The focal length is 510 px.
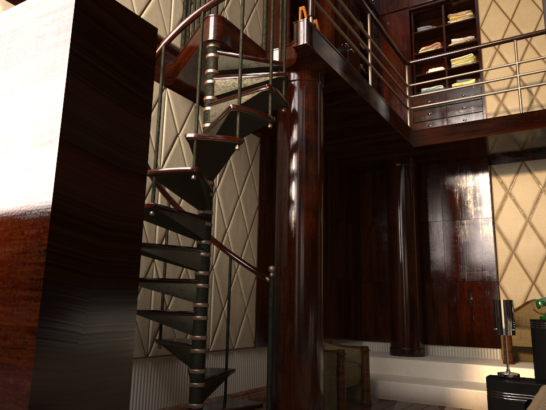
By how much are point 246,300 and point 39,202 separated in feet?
9.53

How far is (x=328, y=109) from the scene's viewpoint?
12.8 feet

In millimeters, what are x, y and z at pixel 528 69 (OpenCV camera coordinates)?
(2552, -1352, 5076)

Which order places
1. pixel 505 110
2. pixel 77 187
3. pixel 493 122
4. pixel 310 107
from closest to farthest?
1. pixel 77 187
2. pixel 310 107
3. pixel 493 122
4. pixel 505 110

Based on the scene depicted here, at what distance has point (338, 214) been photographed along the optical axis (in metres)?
5.10

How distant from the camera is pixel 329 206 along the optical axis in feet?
16.2

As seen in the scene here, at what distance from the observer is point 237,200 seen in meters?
4.04

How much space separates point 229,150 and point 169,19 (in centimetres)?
150

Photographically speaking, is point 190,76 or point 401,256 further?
point 401,256

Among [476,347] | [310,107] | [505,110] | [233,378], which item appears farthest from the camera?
[505,110]

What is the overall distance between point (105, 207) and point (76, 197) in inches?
3.7

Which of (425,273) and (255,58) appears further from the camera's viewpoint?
(425,273)

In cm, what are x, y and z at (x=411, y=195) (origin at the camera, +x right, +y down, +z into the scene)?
(137, -10, 504)

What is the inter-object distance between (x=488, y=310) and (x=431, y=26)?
3237 mm

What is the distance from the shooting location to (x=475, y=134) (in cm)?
450

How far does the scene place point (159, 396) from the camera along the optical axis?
316 centimetres

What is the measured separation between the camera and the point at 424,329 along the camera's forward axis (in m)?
5.05

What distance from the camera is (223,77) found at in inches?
115

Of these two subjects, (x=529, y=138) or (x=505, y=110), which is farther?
(x=505, y=110)

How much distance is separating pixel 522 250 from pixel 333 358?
95.7 inches

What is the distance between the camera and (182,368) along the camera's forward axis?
336cm

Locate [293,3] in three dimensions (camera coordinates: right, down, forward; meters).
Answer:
(0.20, -1.97, 4.93)

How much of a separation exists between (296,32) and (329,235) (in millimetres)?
2340
